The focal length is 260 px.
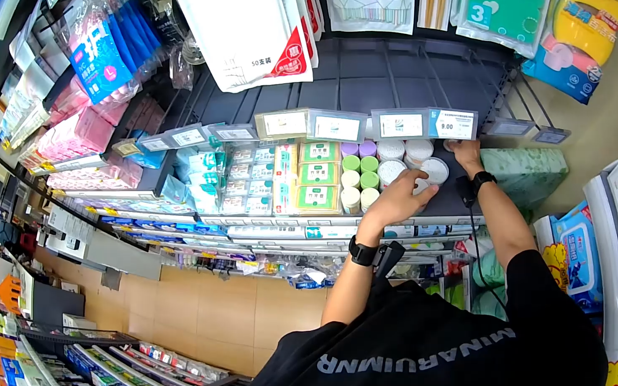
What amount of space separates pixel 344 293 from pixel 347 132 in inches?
10.81

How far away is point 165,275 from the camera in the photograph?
1.831 metres

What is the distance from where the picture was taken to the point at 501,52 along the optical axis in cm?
37.8

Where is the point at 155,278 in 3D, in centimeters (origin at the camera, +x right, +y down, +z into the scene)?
(-136.3, 71.4, 188.3)

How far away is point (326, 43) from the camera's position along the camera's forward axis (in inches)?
18.11

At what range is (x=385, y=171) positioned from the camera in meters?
0.630

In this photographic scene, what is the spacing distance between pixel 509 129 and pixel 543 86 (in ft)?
1.155

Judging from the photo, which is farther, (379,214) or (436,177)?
(436,177)

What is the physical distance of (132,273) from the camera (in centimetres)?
205.4

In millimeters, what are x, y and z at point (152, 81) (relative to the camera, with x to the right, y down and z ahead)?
(-425, -299, 554)

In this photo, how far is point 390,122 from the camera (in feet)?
1.086

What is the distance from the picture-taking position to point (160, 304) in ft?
6.077

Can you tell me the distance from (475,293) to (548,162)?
524mm

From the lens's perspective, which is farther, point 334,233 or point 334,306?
point 334,233

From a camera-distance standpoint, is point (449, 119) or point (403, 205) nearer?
point (449, 119)

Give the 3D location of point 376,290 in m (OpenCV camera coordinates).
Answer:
(0.157, 0.232, 0.572)

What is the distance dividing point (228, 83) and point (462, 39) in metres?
0.448

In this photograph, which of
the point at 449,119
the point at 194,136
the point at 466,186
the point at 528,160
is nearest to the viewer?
the point at 449,119

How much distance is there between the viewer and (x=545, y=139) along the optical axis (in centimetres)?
29.9

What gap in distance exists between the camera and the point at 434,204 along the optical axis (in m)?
0.612

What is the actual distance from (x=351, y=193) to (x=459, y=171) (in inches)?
10.77

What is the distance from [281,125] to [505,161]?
0.694 m

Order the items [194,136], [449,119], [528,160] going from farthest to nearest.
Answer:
1. [528,160]
2. [194,136]
3. [449,119]
